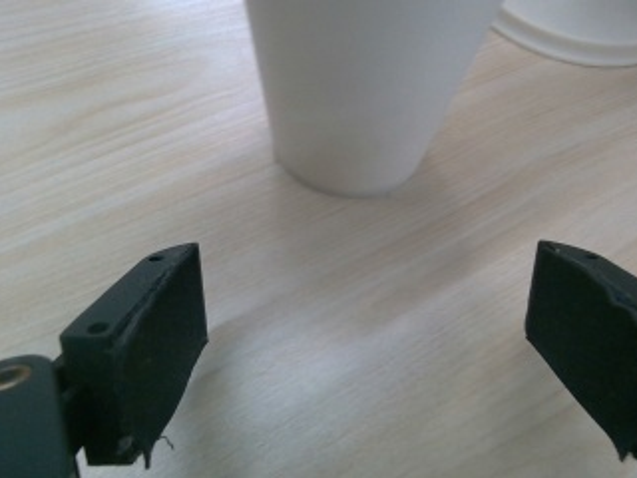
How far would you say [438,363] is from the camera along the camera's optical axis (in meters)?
0.120

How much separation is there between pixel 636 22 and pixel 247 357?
239 mm

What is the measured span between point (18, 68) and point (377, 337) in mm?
174

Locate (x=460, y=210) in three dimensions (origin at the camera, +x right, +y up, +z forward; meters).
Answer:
(0.049, 0.010, 0.148)

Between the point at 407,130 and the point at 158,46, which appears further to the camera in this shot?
the point at 158,46

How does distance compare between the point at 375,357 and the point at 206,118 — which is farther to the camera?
the point at 206,118

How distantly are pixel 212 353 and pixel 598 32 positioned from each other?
220 mm

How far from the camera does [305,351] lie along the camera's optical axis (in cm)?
12.0

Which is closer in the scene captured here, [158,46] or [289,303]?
[289,303]

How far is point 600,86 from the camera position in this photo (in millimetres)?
186

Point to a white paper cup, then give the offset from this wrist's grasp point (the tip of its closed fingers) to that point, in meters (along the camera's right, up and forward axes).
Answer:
[361, 90], offset (0.000, 0.045, -0.004)

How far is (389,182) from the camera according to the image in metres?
0.146

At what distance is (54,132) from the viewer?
0.515ft

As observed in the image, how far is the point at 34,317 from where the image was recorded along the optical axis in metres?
0.121

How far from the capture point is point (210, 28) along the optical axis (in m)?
0.193

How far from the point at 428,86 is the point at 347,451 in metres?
0.095

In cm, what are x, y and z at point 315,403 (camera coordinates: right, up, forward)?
(-0.1, -4.3, 11.3)

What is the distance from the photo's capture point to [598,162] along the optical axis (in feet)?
0.533
